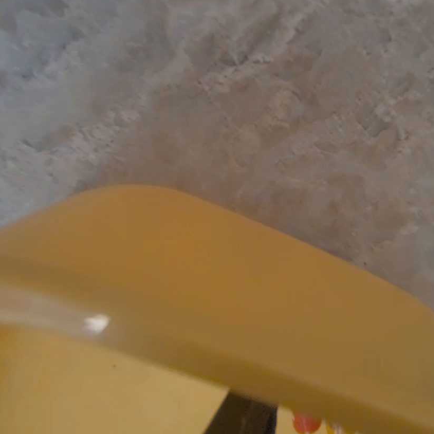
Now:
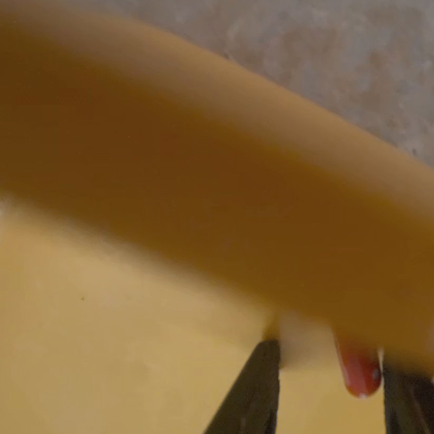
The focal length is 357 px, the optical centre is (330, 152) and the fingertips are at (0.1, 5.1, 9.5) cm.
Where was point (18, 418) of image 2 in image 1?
out of view
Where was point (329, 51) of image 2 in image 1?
[302, 202]
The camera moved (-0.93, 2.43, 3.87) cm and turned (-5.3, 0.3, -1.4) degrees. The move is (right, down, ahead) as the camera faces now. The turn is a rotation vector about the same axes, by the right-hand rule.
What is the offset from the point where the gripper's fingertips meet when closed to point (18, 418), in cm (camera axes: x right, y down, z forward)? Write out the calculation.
In image 1: out of view, so can't triangulate
Estimated depth ≈ 10.4 cm
Right of the camera ≈ -9.1 cm
Down from the camera ≈ 7.2 cm
Offset = (right, down, depth) − fingertips = (-9.1, 7.2, 10.4) − (0.1, 5.1, 9.5) = (-9.2, 2.1, 0.9) cm
Is that point where the fingertips would close? no
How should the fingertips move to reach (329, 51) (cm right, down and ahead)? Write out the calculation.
In image 1: (302, 202)
Lens distortion: small, but non-square pixels can throw off triangulation
Estimated depth ≈ 7.6 cm
Right of the camera ≈ 0.0 cm
Down from the camera ≈ -2.0 cm
Offset = (right, down, depth) − fingertips = (0.0, -2.0, 7.6) − (0.1, 5.1, 9.5) = (-0.1, -7.1, -1.9) cm
Is that point where the fingertips would close? no
